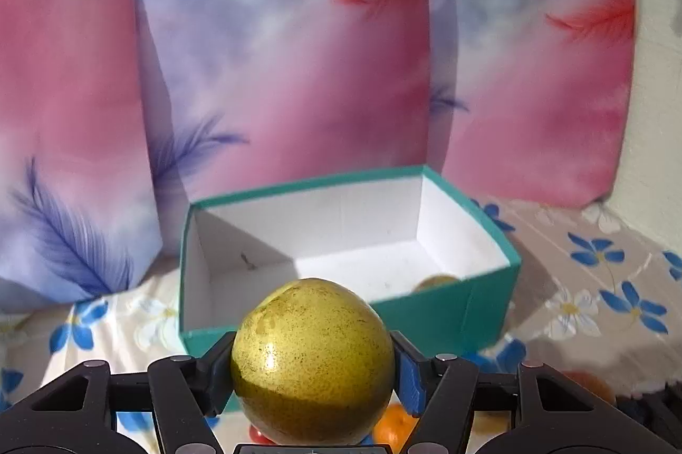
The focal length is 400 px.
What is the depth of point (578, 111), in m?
0.484
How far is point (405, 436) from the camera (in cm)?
26.7
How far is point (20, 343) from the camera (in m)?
0.392
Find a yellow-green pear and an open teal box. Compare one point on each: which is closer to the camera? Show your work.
Yellow-green pear: pixel (313, 362), depth ~ 10.5 cm
Open teal box: pixel (463, 312), depth ~ 31.4 cm
Comparison: 10.5 < 31.4
Closer: yellow-green pear
